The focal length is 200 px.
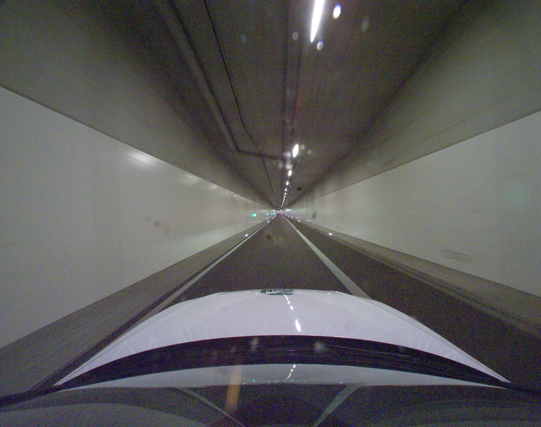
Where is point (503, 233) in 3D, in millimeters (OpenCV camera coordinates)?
(4383, 396, 3864)

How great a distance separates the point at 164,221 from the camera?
5.70 metres

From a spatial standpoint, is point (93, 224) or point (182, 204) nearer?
point (93, 224)

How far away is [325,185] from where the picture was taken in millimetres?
18416

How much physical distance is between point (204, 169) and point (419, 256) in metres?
8.62

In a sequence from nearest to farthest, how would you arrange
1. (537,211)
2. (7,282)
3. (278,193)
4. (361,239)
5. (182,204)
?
1. (7,282)
2. (537,211)
3. (182,204)
4. (361,239)
5. (278,193)

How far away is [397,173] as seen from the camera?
23.7 feet

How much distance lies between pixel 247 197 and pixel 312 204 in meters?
10.0

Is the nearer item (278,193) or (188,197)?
(188,197)

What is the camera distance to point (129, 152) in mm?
4454

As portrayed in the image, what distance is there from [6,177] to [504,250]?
7.80 m

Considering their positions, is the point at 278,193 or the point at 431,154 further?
the point at 278,193

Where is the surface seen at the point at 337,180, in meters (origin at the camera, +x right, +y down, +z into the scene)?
(4.56, -2.27, 14.58)

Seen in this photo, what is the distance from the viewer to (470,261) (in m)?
4.59

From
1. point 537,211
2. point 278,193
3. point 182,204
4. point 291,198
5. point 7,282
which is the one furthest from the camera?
point 291,198

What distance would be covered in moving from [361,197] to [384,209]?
90.8 inches

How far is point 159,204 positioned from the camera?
5493 millimetres

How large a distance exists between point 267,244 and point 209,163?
4728 mm

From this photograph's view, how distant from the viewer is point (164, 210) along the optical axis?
5721 mm

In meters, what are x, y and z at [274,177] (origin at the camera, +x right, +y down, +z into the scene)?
(0.02, -3.33, 19.40)

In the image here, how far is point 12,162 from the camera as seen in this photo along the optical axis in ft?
8.12

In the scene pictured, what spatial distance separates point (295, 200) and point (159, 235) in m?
50.4

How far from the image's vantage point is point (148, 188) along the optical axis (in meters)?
5.05
